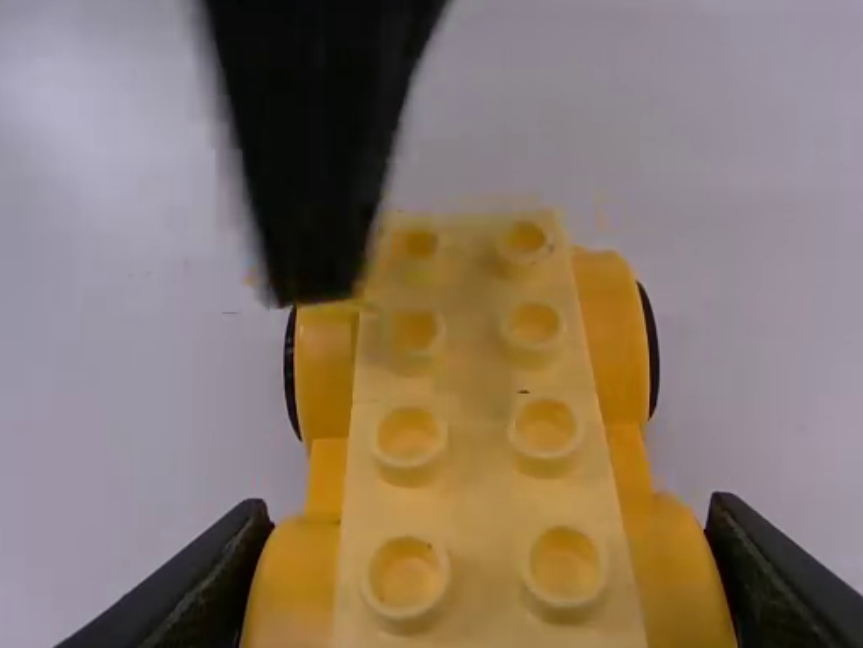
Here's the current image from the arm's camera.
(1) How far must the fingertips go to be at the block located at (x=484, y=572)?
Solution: About 2.6 cm from the block located at (x=484, y=572).
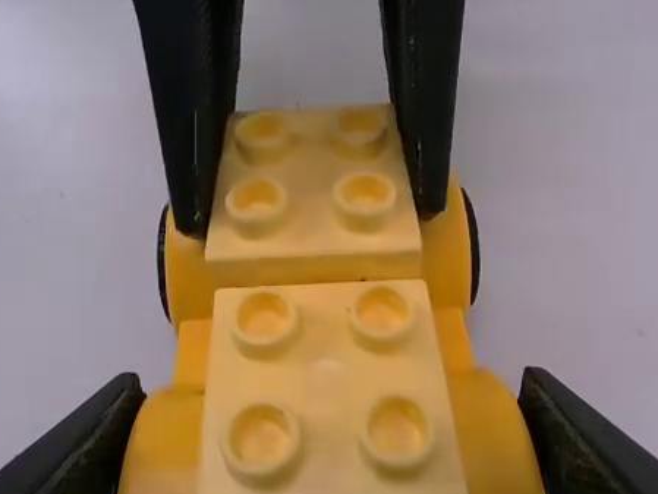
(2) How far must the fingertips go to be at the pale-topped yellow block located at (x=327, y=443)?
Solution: About 2.6 cm from the pale-topped yellow block located at (x=327, y=443).
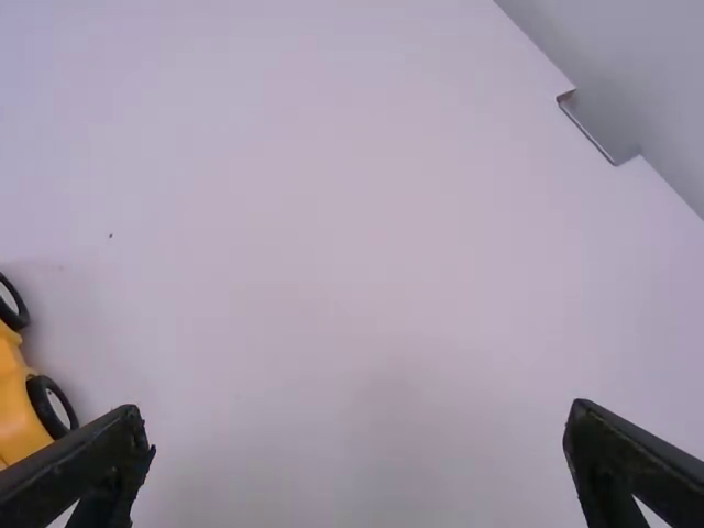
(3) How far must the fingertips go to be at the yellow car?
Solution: About 10.5 cm from the yellow car.
